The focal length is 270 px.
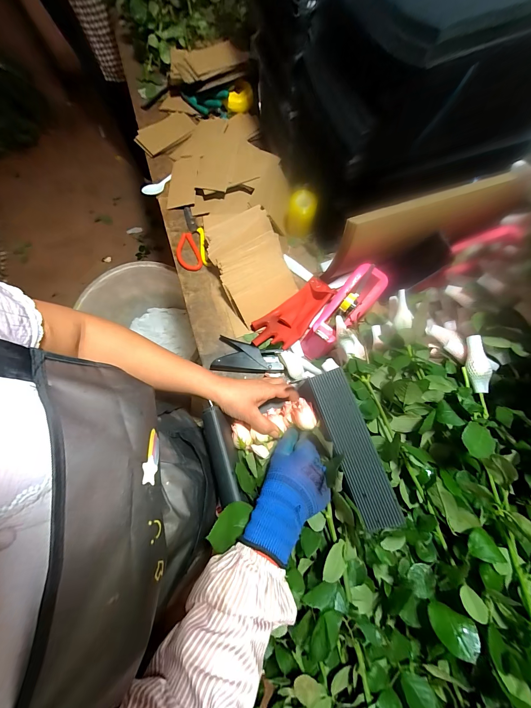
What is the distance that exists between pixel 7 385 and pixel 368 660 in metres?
0.531

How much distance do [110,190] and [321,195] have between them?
1.715 meters

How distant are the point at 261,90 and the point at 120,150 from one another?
68.41 inches

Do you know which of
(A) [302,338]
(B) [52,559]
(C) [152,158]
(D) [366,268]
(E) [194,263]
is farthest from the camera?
(C) [152,158]

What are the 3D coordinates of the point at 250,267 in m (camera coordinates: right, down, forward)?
(-0.033, -0.186, 0.582)

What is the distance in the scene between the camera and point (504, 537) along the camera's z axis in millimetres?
357

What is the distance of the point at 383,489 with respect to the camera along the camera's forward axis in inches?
13.88

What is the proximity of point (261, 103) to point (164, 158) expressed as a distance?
0.938 feet

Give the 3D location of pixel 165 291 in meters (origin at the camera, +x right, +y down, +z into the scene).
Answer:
(-0.469, -0.294, 1.262)

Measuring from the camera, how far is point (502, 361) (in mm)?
433

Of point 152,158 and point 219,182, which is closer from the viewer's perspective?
point 219,182

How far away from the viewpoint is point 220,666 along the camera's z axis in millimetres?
247

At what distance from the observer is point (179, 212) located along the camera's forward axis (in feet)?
2.225

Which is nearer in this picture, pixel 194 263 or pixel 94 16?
pixel 194 263

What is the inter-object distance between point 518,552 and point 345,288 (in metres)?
0.464

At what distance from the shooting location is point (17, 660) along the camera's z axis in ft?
0.464

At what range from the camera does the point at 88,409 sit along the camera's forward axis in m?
0.218

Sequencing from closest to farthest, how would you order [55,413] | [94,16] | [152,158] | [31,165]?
[55,413]
[152,158]
[94,16]
[31,165]

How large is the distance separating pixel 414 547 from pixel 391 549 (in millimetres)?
34

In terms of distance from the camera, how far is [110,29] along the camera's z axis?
0.939 metres

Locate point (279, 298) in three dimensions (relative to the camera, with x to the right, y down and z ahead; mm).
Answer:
(30, -120, 582)

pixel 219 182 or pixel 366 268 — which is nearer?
pixel 366 268

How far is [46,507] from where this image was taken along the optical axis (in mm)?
177
